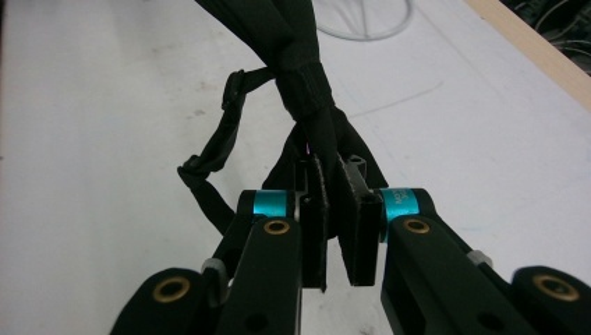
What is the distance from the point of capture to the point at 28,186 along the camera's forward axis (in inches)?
9.27

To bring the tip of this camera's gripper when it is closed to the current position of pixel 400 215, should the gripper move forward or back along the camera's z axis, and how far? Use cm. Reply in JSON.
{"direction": "back", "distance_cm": 3.1}

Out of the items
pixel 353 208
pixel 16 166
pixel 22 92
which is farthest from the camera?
pixel 22 92

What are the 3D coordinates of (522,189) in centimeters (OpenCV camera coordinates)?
(18.5, 1.8, 24.6)

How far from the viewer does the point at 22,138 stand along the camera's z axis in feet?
0.84

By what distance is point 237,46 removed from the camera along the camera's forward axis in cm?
31.7

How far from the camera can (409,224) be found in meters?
0.07

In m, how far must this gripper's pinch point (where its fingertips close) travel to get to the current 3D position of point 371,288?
0.13

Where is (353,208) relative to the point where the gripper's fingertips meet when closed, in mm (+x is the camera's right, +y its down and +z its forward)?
(7, 5, -32)

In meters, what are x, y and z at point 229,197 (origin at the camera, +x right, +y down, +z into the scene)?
(-0.051, 0.024, 0.235)

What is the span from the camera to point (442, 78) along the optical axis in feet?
1.00

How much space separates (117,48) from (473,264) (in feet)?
1.19

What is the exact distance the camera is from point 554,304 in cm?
5.0

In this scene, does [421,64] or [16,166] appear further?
[421,64]

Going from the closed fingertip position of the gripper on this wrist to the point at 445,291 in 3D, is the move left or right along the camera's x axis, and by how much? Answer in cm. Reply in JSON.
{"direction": "right", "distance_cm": 1.7}

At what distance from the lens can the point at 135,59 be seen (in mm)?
304

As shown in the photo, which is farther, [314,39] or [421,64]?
[421,64]

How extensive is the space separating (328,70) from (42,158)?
0.26m

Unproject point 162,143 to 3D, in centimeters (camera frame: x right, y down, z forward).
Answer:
(-11.3, -2.0, 25.7)

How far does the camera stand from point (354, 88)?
0.962 feet

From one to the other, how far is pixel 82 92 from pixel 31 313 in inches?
7.41

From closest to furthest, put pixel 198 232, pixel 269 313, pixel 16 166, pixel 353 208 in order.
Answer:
pixel 269 313, pixel 353 208, pixel 198 232, pixel 16 166

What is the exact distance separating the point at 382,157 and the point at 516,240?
0.12m

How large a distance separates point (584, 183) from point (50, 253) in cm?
41.7

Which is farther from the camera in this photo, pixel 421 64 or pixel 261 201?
pixel 421 64

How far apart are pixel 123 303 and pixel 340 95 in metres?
0.24

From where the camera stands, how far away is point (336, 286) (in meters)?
0.21
